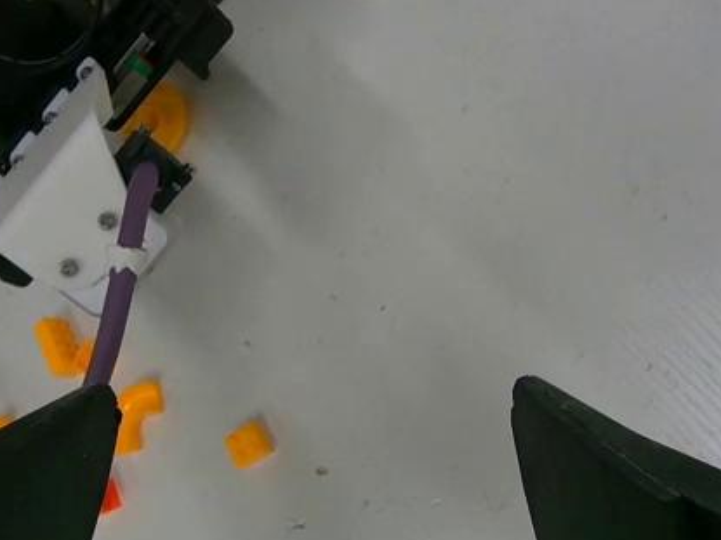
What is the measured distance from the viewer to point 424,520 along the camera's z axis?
0.28 meters

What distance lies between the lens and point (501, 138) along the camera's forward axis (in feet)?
1.00

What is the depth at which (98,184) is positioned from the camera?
0.21 meters

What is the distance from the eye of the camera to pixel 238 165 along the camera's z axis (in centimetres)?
34.9

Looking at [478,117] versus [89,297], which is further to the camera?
[478,117]

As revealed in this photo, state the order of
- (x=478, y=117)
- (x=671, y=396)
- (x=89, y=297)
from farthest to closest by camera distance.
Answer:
(x=478, y=117), (x=671, y=396), (x=89, y=297)

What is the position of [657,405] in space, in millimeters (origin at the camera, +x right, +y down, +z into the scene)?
(113, 52, 262)

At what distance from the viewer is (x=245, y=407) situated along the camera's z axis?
32.3 cm

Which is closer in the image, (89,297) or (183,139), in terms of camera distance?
(89,297)

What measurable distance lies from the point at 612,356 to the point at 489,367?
0.159 ft

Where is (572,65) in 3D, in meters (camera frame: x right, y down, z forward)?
(0.090, -0.087, 0.299)

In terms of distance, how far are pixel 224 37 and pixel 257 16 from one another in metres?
0.11

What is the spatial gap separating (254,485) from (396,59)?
210mm

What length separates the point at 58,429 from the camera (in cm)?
11.7

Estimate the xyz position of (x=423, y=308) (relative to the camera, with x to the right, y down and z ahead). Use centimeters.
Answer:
(2.7, 1.7, 30.1)

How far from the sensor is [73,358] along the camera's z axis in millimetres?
355

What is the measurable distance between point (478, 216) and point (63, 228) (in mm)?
170

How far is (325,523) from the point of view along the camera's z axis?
11.74 inches

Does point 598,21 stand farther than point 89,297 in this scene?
Yes

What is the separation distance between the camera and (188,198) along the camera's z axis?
0.36 metres

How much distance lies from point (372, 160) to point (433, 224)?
0.144 ft

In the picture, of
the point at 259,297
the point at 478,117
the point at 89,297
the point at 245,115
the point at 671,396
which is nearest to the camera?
the point at 89,297

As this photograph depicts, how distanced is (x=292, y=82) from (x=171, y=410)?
175 millimetres
